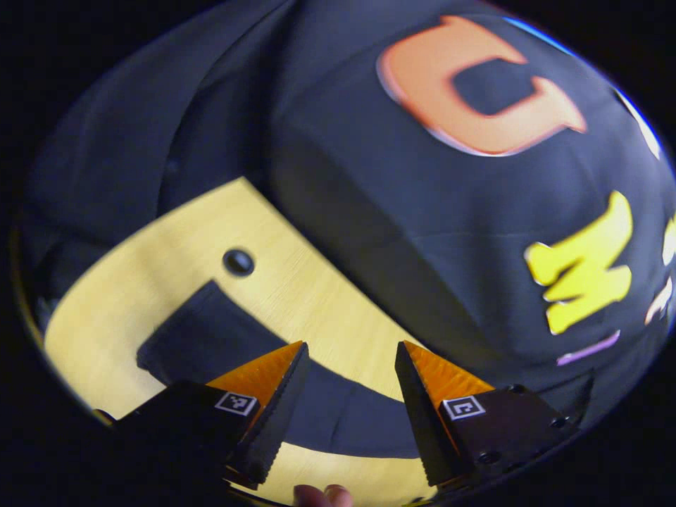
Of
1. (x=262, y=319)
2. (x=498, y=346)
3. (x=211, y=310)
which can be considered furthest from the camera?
(x=498, y=346)

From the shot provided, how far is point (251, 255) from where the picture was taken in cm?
36.2

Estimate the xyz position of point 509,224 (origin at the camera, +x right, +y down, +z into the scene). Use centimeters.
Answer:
(27.2, -5.5, 28.2)

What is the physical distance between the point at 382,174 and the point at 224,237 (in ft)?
0.914

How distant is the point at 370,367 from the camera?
15.39 inches

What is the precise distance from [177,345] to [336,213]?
0.348 m

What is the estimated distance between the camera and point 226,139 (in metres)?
0.393

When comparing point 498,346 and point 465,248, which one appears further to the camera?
point 498,346

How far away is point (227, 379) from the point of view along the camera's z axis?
8.3cm

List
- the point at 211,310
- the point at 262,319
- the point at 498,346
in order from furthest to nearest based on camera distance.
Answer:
the point at 498,346 > the point at 262,319 > the point at 211,310

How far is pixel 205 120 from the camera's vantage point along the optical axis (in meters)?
0.354

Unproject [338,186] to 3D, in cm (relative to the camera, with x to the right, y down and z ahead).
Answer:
(-0.1, -12.8, 36.2)

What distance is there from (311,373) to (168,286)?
260 millimetres

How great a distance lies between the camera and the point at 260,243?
1.279 feet

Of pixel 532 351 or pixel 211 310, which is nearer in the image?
pixel 211 310

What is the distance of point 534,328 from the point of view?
361 millimetres

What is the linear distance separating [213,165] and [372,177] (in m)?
0.384

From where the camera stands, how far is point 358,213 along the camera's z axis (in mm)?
379

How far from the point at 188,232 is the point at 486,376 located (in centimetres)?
100.9

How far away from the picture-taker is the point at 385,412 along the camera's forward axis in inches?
13.35

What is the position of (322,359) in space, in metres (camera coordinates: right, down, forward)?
(-0.030, 0.200, 0.338)

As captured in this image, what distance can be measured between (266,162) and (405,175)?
26.6cm

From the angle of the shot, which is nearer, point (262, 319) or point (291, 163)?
point (262, 319)
